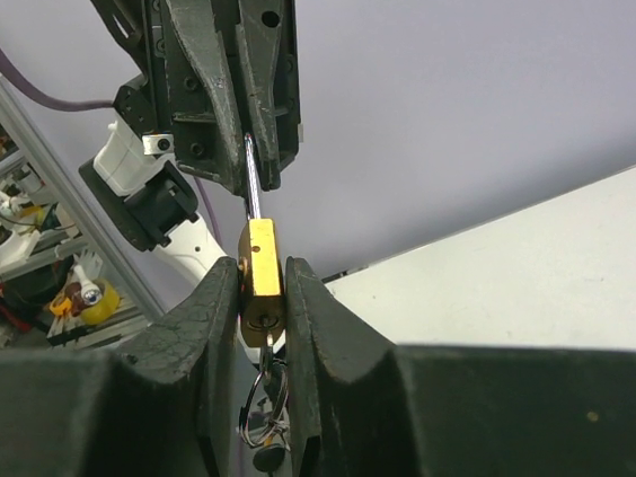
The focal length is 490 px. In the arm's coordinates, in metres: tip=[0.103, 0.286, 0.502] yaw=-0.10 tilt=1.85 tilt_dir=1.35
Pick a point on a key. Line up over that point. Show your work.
Key: pixel (262, 326)
Where the gripper would land: (261, 265)
Error right in the image: about -0.001 m
Error up in the image: about -0.020 m
Image right, in the arm's axes = (cos(yaw), sin(yaw)) = (cos(-0.10), sin(-0.10)) = (0.995, -0.100)
Image up, in the arm's axes = (-sin(yaw), cos(yaw)) = (0.100, 0.995)
Move = error right * image right + error up * image up = -0.001 * (0.995, -0.100) + (-0.020) * (0.100, 0.995) = (-0.003, -0.020) m
Target = tip + move = (0.103, 0.286) + (-0.003, -0.020) = (0.100, 0.266) m
Length of the move = sqrt((-0.003)^2 + (-0.020)^2) = 0.02022 m
Already lined up (within 0.02 m)? 0.02022 >= 0.02, so no
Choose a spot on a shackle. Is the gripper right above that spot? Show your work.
Shackle: pixel (248, 177)
Where the gripper would land: (261, 265)
Error right in the image: about 0.001 m
Error up in the image: about 0.029 m
Image right, in the arm's axes = (cos(yaw), sin(yaw)) = (cos(-0.10), sin(-0.10)) = (0.995, -0.100)
Image up, in the arm's axes = (-sin(yaw), cos(yaw)) = (0.100, 0.995)
Move = error right * image right + error up * image up = 0.001 * (0.995, -0.100) + 0.029 * (0.100, 0.995) = (0.004, 0.029) m
Target = tip + move = (0.103, 0.286) + (0.004, 0.029) = (0.107, 0.315) m
Length of the move = sqrt(0.004^2 + 0.029^2) = 0.029 m
Lined up (within 0.02 m)? 0.029 >= 0.02, so no
